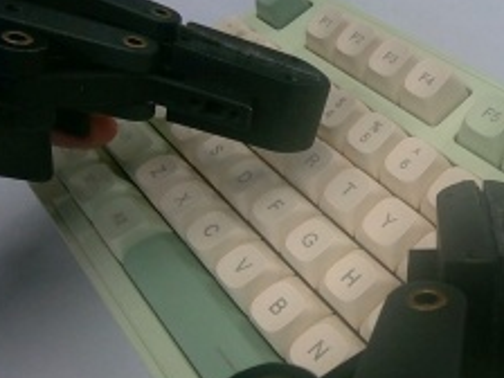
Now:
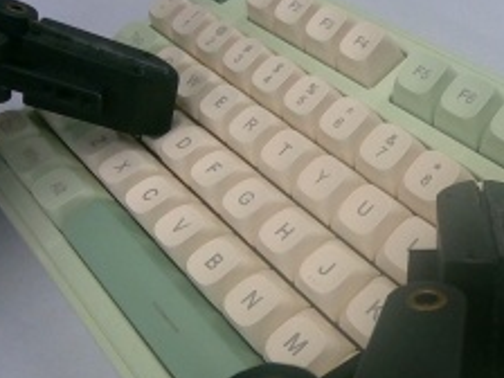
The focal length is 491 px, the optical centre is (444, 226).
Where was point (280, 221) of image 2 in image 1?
[346, 266]
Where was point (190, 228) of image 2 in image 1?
[253, 268]
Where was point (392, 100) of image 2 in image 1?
[458, 140]
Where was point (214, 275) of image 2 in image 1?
[280, 321]
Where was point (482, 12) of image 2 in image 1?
out of view
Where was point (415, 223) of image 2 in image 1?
hidden
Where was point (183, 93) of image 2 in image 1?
hidden
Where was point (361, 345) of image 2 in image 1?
out of view
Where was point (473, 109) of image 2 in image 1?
out of view
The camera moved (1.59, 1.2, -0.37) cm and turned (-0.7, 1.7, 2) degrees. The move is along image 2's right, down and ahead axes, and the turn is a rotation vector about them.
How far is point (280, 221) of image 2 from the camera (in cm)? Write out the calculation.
In image 1: (346, 266)
Lens distortion: small
Corrected for the turn = (346, 266) rotated by (0.7, -1.7, -2) degrees = (332, 264)
Parallax in x = 332 - 280 = 52 px
Pixels from centre = 332 - 444 = -112 px
Depth = (focal length × move right - pixels from centre × move ahead) / parallax = (491 × 1.59 - (-112) × (-0.37)) / 52 = (780.69 - 41.44) / 52 = 739.25 / 52 = 14.2 cm
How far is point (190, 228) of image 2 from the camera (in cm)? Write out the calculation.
In image 1: (253, 268)
Lens distortion: small
Corrected for the turn = (253, 268) rotated by (0.7, -1.7, -2) degrees = (238, 269)
Parallax in x = 238 - 190 = 48 px
Pixels from centre = 238 - 444 = -206 px
Depth = (focal length × move right - pixels from centre × move ahead) / parallax = (491 × 1.59 - (-206) × (-0.37)) / 48 = (780.69 - 76.22) / 48 = 704.47 / 48 = 14.7 cm
